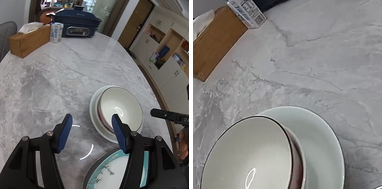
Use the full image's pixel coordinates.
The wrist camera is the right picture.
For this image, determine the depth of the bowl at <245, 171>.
20.2 cm

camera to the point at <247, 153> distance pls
20.4 cm

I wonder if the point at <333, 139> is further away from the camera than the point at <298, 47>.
no

